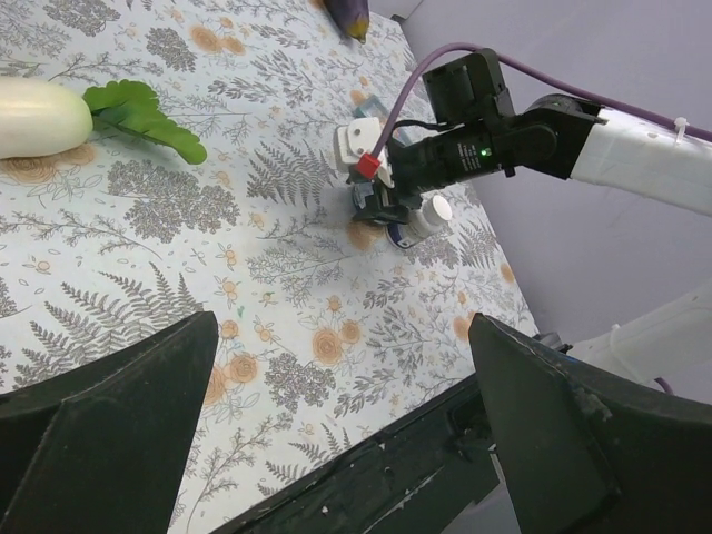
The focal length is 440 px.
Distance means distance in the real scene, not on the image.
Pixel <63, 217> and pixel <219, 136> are 199 millimeters apart.
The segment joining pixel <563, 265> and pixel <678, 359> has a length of 392 millimeters.
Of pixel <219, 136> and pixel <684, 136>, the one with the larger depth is pixel <219, 136>.
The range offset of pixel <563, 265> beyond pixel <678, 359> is 372 millimeters.
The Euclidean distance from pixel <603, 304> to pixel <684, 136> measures 476 millimeters.
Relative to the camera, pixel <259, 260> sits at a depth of 471 millimeters.
